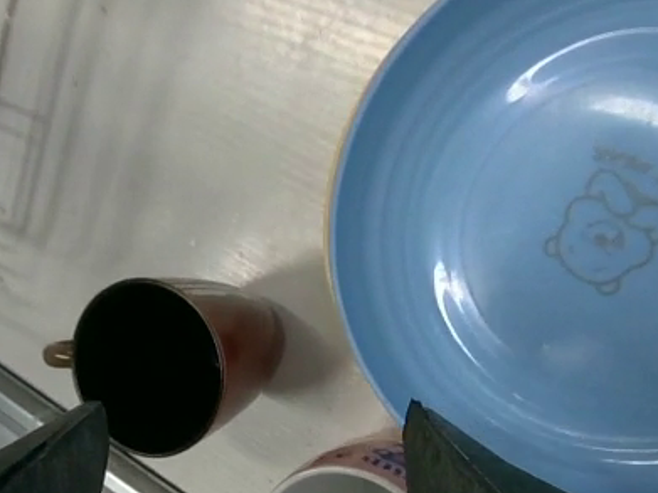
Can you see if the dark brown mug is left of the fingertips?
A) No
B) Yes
B
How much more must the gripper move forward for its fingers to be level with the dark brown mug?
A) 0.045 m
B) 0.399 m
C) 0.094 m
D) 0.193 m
C
